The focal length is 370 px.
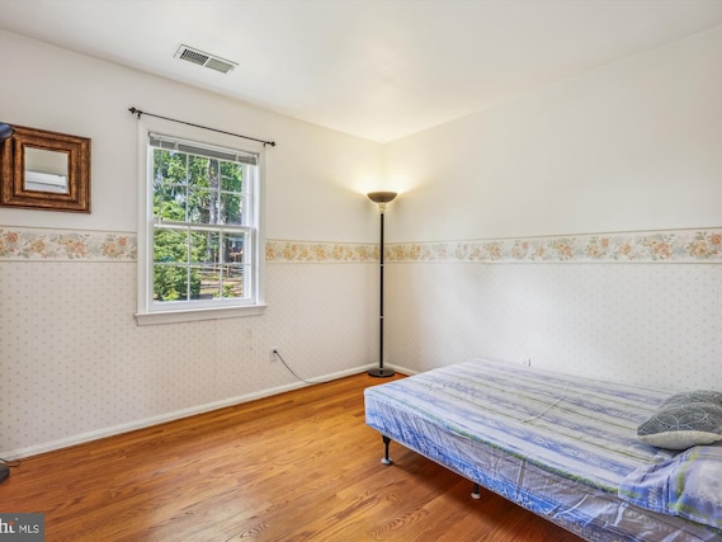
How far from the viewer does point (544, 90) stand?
288 cm

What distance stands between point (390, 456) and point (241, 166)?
103 inches

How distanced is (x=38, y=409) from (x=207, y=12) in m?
2.61

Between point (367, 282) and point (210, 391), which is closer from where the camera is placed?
point (210, 391)

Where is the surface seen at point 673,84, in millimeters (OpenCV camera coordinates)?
(1963, -1172, 2293)

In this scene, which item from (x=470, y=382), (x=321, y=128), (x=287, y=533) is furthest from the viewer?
(x=321, y=128)

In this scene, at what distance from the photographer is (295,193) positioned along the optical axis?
3.53 meters

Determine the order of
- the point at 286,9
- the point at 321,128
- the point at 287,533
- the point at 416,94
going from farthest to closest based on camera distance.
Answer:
the point at 321,128 > the point at 416,94 > the point at 286,9 > the point at 287,533

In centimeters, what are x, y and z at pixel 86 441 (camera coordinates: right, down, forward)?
(-185, 115, 248)

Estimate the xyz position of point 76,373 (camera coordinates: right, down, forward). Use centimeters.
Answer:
(-189, 68, 245)

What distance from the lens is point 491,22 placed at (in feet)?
6.90

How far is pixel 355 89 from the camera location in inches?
115

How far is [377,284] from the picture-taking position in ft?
14.0

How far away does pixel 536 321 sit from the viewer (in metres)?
2.96

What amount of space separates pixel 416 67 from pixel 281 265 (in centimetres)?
199

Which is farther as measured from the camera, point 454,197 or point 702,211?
point 454,197

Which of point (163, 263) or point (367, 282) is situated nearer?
point (163, 263)

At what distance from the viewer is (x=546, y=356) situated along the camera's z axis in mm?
2900

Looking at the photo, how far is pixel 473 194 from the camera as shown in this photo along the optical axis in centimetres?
337

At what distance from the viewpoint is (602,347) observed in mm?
2595

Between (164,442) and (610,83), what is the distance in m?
3.94

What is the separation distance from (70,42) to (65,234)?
1.21m

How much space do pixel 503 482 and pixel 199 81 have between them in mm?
3272
